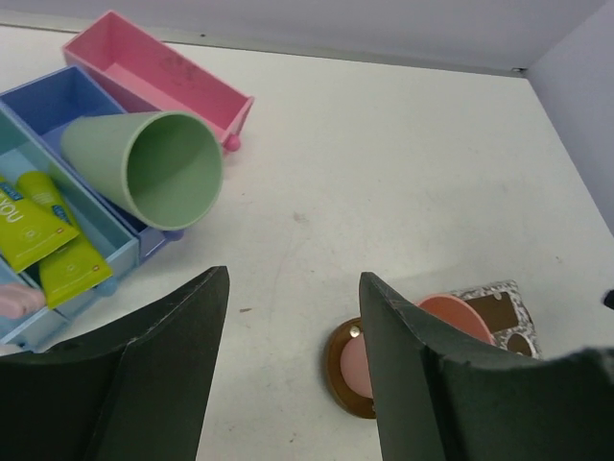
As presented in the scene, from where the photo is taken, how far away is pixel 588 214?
27.11 inches

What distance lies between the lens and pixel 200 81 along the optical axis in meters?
0.41

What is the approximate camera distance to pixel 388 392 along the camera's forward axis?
3.82 inches

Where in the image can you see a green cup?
[153,168]

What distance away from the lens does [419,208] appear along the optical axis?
533 mm

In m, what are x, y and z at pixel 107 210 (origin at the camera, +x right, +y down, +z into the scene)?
(-0.162, -0.020, 0.308)

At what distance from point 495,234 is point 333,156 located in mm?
280

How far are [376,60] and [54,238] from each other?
56.6 centimetres

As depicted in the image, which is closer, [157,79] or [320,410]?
[320,410]

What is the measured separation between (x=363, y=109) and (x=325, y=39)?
0.456ft

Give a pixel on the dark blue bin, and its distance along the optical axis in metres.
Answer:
[48, 101], 0.340 metres

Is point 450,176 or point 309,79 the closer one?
point 309,79

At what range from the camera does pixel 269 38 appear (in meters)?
0.57

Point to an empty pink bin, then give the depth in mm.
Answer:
(153, 77), 436 mm

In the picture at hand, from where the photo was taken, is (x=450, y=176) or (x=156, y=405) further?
(x=450, y=176)

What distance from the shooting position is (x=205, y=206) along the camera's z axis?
30.4 cm

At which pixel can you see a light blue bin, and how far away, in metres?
(107, 238), 0.341 metres

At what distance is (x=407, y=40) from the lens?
2.141ft

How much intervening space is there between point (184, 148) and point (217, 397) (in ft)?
0.74

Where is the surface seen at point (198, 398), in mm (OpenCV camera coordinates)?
(-32, 49, 113)

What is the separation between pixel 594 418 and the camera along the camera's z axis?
3.2 cm
